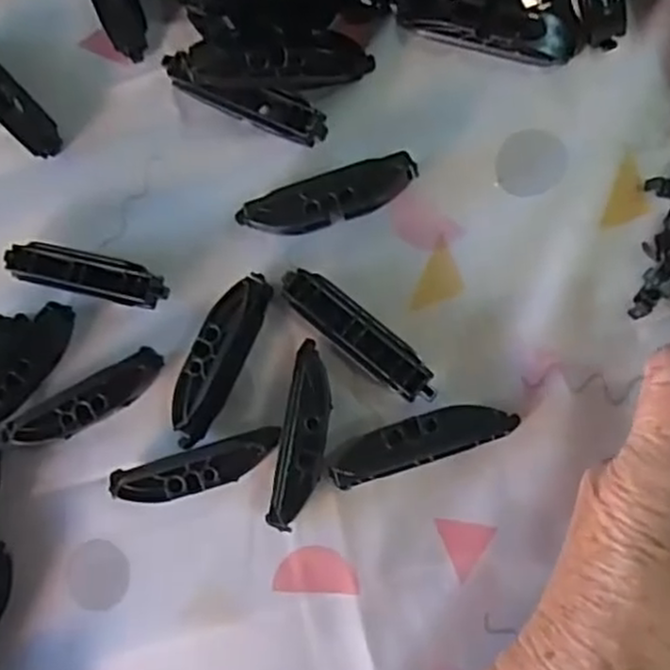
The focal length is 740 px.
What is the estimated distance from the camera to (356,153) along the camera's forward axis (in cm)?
34.4

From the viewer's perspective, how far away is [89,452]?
35.5 cm

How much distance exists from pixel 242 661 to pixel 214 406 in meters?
0.115

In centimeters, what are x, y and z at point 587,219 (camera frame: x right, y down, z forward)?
(10.9, -5.0, 31.7)

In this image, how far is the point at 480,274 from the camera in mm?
324

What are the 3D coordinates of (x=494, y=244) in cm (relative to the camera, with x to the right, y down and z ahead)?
(7.0, -4.0, 32.5)

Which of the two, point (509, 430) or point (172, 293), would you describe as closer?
point (509, 430)

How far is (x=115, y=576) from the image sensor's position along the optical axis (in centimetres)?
34.6

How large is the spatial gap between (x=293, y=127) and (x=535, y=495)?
193 mm

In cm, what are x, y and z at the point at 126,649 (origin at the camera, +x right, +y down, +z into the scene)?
(-9.6, 14.5, 34.2)

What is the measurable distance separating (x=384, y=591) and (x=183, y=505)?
0.100 meters

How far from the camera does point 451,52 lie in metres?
0.339

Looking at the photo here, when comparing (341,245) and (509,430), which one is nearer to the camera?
(509,430)

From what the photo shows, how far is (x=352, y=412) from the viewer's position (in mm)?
332

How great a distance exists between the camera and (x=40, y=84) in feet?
1.244

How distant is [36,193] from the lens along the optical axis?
0.370 meters

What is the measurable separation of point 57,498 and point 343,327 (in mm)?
162

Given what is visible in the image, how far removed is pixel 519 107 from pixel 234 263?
0.146 metres

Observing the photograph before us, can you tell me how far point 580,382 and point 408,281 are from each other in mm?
87

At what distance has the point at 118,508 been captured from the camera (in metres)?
0.349

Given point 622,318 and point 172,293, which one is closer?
point 622,318
